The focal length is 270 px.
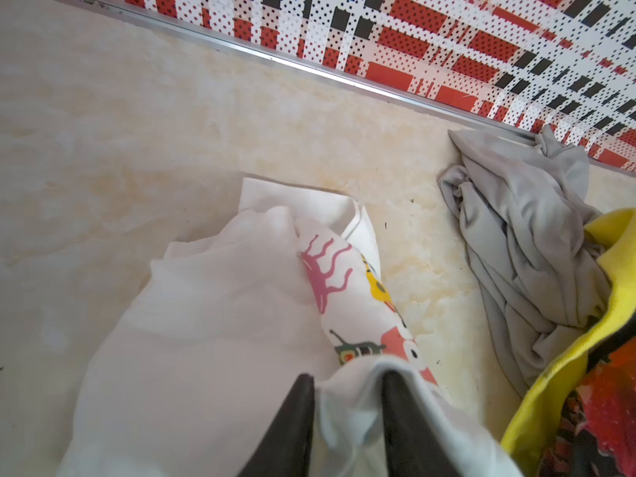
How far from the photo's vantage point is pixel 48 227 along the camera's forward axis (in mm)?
204

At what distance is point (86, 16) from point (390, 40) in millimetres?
314

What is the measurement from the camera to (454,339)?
0.239 meters

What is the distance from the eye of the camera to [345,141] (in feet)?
0.961

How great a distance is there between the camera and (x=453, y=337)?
23.9cm

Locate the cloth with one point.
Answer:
[216, 330]

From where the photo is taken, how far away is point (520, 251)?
0.242 meters

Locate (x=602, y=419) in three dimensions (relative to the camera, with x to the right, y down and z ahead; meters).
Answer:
(0.178, 0.106, 0.148)

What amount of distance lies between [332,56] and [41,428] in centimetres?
41.1

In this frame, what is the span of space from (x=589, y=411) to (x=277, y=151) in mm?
304

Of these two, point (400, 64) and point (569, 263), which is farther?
point (400, 64)

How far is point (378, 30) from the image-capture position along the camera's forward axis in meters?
0.323

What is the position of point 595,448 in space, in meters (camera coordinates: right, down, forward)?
(0.168, 0.119, 0.145)

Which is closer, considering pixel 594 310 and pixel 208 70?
pixel 594 310

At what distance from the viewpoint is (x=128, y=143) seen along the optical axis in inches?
9.36

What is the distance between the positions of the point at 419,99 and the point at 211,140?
295 millimetres

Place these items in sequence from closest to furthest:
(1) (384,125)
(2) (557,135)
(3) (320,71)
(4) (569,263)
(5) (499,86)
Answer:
(4) (569,263) → (1) (384,125) → (3) (320,71) → (5) (499,86) → (2) (557,135)

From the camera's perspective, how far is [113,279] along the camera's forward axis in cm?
20.1
